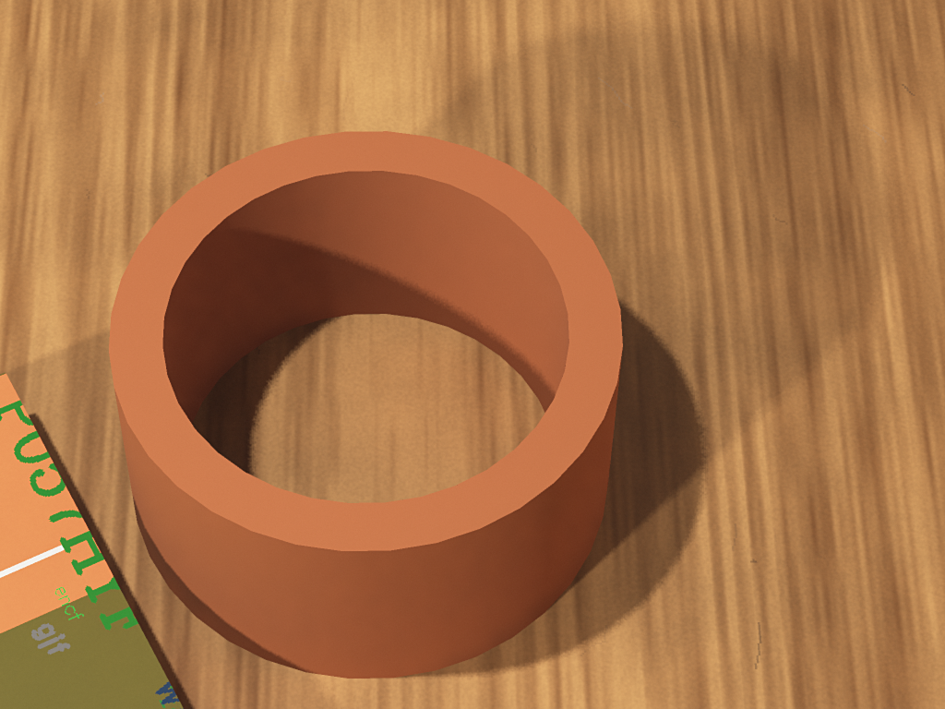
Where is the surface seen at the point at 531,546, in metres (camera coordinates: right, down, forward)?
(0.011, 0.036, 0.496)

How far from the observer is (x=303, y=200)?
1.730 ft

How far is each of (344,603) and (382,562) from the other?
1.6cm

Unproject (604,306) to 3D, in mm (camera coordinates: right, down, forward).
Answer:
(25, -9, 506)

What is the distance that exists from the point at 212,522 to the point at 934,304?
0.564 ft

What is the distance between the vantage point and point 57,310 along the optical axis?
56.2cm

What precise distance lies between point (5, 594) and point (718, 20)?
0.710 feet

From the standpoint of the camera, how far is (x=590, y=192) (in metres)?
0.582

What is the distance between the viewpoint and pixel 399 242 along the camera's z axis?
54.2 cm

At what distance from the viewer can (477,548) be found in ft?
1.585

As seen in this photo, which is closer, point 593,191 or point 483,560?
point 483,560

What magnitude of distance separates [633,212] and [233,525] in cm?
14.1

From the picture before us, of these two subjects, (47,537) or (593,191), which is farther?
(593,191)

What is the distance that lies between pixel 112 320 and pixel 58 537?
0.043m

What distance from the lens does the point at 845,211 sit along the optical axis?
1.903ft

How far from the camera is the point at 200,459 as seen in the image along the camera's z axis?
48.5 cm

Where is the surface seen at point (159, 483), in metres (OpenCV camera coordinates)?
(-0.057, 0.023, 0.490)

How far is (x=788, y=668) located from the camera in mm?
517

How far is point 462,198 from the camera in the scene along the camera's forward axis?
0.523 meters

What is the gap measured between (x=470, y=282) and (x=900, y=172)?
0.106 meters
